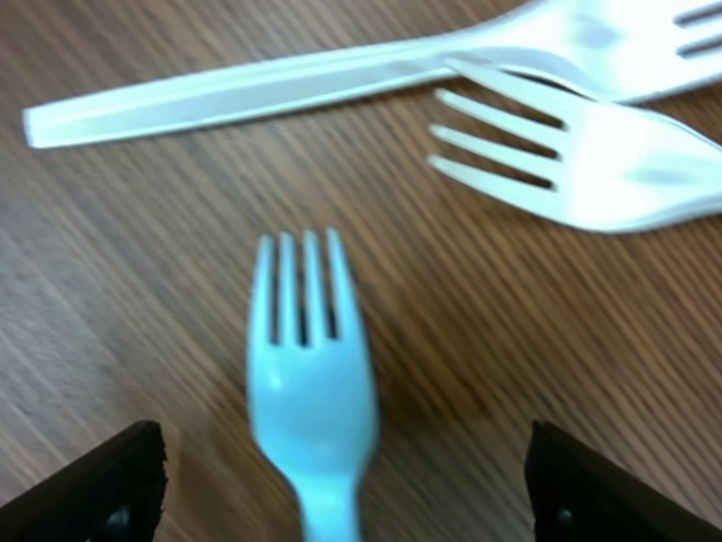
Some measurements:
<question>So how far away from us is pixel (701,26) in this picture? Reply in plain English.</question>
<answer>About 10.2cm.</answer>
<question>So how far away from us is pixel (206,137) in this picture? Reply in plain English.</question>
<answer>About 10.9cm.</answer>
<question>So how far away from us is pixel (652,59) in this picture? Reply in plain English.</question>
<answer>About 10.2cm.</answer>
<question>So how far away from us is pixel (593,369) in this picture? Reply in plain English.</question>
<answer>About 11.0cm.</answer>
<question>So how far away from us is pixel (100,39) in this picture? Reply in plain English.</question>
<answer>About 10.7cm.</answer>
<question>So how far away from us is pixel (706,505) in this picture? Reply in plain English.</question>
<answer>About 11.1cm.</answer>
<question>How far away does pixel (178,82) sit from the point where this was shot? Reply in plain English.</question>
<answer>Approximately 10.8cm.</answer>
